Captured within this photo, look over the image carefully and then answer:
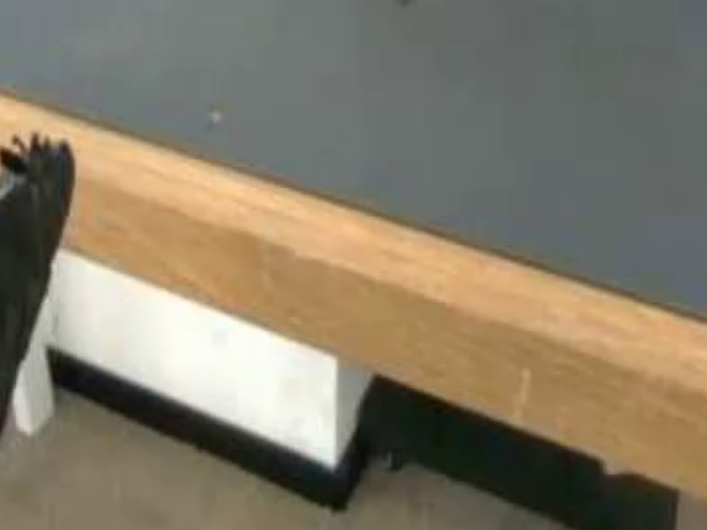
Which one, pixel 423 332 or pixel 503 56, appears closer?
pixel 423 332

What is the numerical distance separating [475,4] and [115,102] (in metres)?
0.160

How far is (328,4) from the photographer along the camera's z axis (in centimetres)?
37.1

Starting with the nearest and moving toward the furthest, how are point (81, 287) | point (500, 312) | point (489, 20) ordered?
point (500, 312) → point (489, 20) → point (81, 287)

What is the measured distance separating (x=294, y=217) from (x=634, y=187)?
10.7cm

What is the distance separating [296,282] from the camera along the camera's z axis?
0.261 meters

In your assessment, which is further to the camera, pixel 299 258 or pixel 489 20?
pixel 489 20

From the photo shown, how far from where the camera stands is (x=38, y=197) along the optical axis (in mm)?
121

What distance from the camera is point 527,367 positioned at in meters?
0.238

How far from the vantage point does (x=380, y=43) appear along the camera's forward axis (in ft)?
1.133

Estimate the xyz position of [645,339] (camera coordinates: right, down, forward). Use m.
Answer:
(0.075, 0.014, 0.227)

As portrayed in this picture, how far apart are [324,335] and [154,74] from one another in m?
0.111

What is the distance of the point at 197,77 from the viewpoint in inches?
12.60

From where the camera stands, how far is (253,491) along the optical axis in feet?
4.242

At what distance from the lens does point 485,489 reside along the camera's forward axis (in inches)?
50.82

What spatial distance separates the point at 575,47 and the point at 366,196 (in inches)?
4.96

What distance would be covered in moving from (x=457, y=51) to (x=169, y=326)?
1.009 m

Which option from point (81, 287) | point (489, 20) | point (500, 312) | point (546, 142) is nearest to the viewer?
point (500, 312)

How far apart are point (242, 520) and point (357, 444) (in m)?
0.179

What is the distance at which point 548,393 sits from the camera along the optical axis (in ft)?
0.779

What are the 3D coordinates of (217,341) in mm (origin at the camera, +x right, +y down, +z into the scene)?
(-193, 80, 1261)

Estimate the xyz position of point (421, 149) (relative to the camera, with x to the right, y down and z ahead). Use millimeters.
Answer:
(22, -29, 288)
